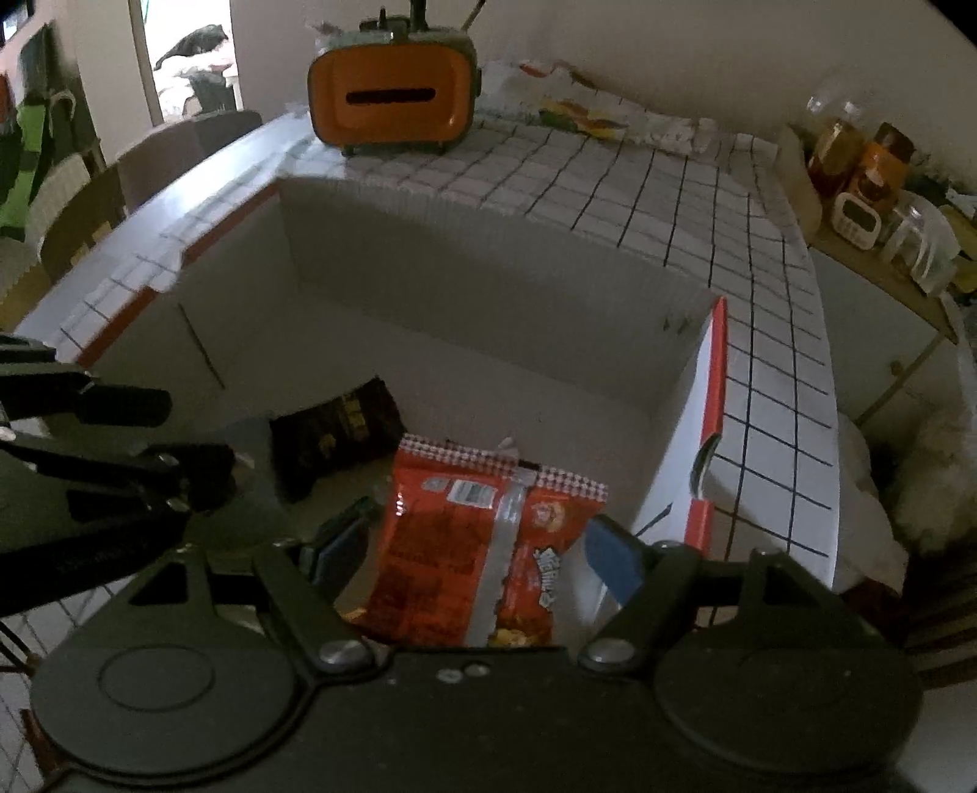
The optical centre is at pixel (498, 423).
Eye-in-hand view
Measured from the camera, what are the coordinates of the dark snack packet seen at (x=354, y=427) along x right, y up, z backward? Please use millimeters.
(-64, -7, -227)
